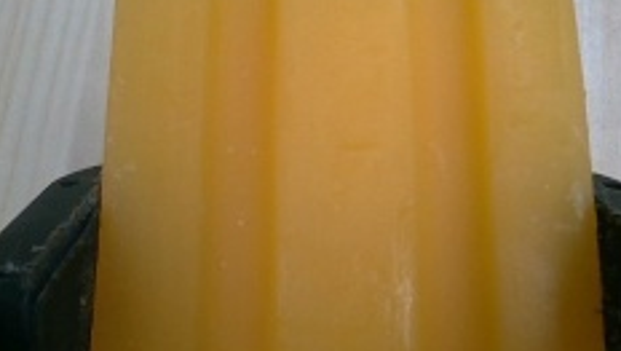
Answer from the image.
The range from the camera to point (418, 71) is 0.078 meters.
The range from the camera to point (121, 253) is 0.074 meters.
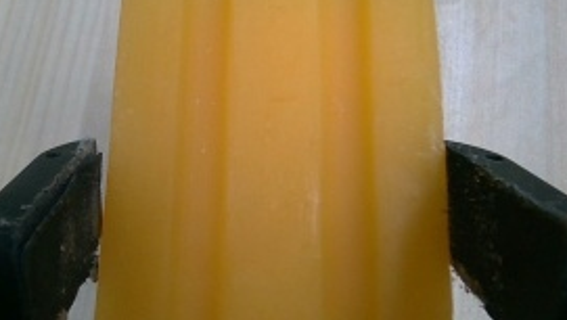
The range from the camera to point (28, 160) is 0.176 meters.
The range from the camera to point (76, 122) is 0.180 meters.
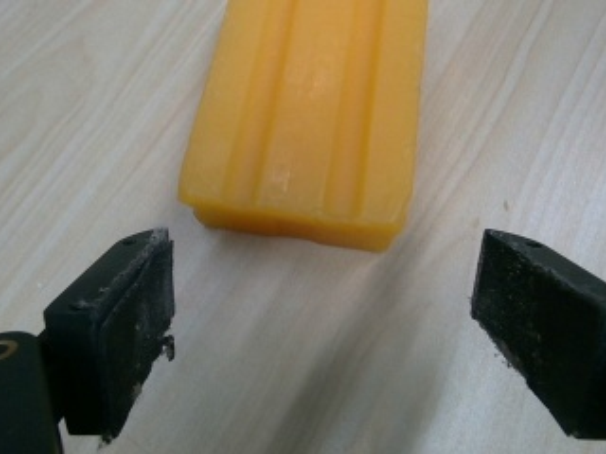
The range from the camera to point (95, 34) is 0.182 meters.
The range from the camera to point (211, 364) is 0.138 meters.
